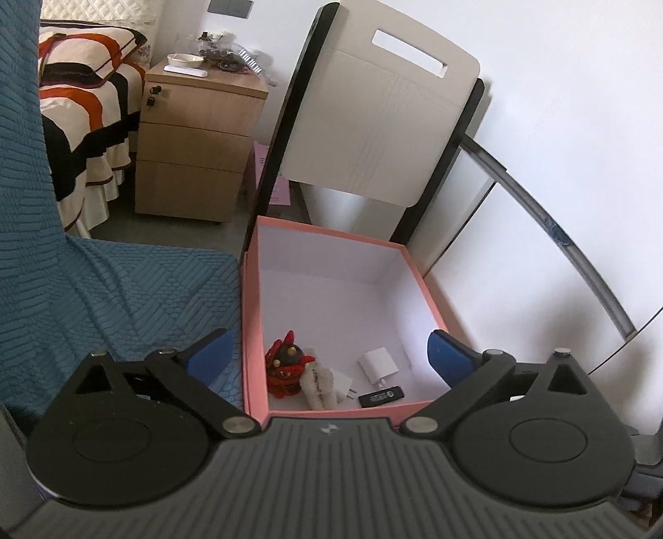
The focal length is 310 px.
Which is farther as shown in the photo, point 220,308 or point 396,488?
point 220,308

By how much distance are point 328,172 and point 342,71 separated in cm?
17.7

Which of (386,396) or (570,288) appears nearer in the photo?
(570,288)

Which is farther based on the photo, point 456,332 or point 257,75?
point 257,75

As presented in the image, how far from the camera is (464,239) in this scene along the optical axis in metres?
0.543

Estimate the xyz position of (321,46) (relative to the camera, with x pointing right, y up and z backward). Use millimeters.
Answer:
(-16, 313, -379)

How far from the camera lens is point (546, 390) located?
62 millimetres

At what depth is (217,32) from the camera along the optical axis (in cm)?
95.4

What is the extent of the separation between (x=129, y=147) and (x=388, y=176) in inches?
35.15

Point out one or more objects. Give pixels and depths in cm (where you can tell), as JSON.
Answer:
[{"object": "wooden three-drawer nightstand", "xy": [195, 137], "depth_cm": 88.9}, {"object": "white-backed chair", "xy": [381, 120], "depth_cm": 48.4}, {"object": "teal quilted cover", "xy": [104, 290], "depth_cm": 40.4}, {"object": "bed", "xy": [83, 108]}]

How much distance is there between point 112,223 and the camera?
957 millimetres

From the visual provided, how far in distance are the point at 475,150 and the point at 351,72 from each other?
0.282m

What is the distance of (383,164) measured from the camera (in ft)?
1.773

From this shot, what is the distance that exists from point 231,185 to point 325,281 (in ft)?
2.140

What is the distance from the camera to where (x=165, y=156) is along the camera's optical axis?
2.960 feet

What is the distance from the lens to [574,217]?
1.139 feet

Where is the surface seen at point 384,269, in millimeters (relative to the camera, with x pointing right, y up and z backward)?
(110, -22, -646)

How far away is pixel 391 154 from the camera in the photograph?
1.741ft
